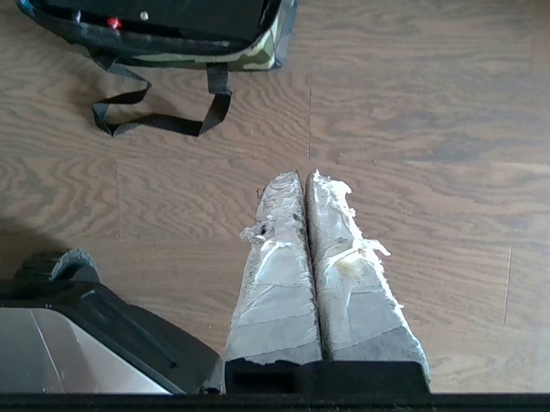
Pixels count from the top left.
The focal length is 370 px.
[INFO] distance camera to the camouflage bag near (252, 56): 0.432 m
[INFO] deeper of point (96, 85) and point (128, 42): point (96, 85)
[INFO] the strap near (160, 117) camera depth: 0.566 m
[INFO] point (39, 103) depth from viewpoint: 0.578 m
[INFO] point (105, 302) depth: 0.391 m
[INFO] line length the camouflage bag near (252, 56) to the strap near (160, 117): 0.204 m
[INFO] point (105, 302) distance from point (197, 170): 0.255 m
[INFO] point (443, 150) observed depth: 0.565 m
